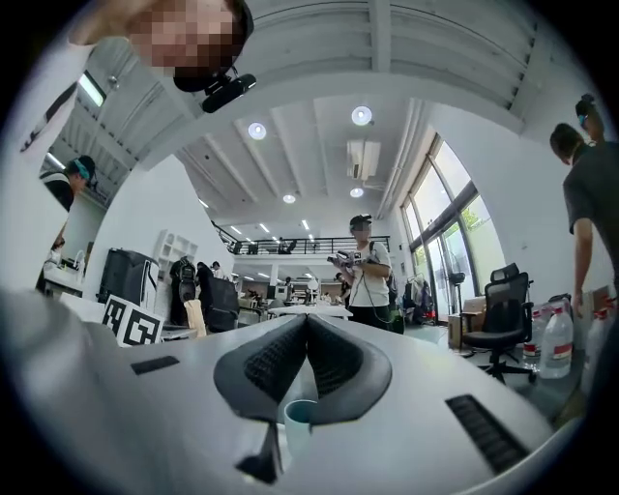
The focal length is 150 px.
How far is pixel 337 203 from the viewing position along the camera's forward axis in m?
6.722

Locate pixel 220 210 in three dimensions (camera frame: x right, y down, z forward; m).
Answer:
(-5.163, -2.006, 7.570)

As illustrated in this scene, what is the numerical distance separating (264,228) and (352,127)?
5996 mm

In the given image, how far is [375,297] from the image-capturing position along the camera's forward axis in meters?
1.047

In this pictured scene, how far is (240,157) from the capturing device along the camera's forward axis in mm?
5045

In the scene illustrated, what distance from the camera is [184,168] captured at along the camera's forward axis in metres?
2.789

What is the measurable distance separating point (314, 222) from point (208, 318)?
228.96 inches

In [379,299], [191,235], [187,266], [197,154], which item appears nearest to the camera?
[379,299]

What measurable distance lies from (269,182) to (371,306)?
6.652m

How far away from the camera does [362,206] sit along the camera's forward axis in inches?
255.01

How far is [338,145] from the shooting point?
4.410 metres

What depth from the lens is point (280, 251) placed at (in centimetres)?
676.6

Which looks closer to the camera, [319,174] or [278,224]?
[319,174]

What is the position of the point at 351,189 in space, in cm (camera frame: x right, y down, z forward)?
(188.0, -249.6, 614.3)

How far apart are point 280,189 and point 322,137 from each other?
331.5 centimetres

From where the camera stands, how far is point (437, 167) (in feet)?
9.138

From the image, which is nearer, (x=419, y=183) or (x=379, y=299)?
(x=379, y=299)
